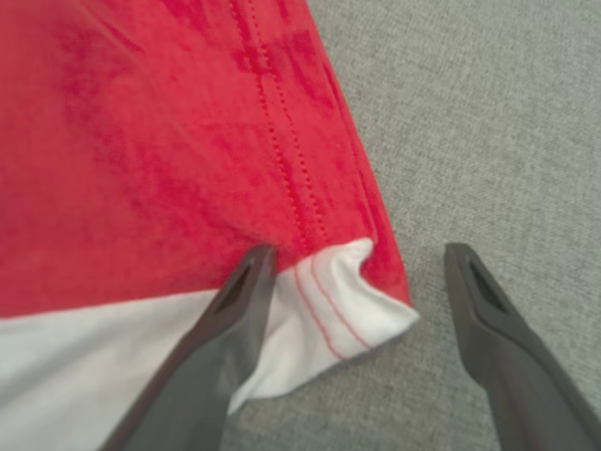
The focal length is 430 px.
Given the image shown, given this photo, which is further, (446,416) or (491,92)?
(491,92)

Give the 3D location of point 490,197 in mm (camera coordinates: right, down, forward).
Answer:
(52, -8, 111)

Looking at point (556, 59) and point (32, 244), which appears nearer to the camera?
point (32, 244)

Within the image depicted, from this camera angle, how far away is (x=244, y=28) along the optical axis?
12.2 centimetres

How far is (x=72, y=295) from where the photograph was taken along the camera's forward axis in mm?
92

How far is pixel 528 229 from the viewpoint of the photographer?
10.9 centimetres

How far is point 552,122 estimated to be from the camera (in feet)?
0.414

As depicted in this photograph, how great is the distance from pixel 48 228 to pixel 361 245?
67mm

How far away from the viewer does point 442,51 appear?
13.1 cm

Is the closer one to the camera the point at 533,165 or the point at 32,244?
the point at 32,244

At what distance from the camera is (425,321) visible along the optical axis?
0.313 ft

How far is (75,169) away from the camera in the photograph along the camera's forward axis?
10.0 centimetres

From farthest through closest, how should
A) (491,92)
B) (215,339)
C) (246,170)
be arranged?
(491,92), (246,170), (215,339)

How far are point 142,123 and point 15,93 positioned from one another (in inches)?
1.16

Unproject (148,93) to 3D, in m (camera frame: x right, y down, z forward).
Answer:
(-0.037, -0.033, 0.109)

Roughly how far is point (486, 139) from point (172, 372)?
3.98 inches

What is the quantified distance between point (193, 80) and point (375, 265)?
0.219 feet

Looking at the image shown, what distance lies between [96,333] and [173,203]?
0.031 m

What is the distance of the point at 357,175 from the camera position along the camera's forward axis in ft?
0.350

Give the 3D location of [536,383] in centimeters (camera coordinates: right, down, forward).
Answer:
(3.8, 2.6, 6.5)

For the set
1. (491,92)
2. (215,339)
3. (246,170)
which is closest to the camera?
(215,339)

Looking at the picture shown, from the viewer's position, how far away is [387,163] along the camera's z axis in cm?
11.0

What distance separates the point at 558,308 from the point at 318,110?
8.0cm
